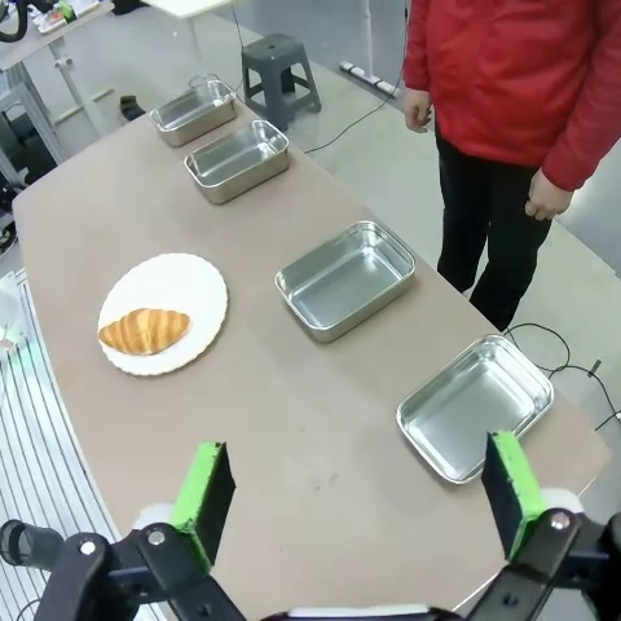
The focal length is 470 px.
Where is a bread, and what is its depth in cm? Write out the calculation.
Position in the image: (145, 331)
Opposite edges: (144, 308), (144, 355)
Size in the image = 355 - 308 = 47 px
Actual size ~ 7.0 cm
Distance = focal length * actual size / size in the image = 470 * 7.0 / 47 = 70.0 cm
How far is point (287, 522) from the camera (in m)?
0.541
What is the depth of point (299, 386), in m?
0.635
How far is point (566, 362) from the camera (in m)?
1.535
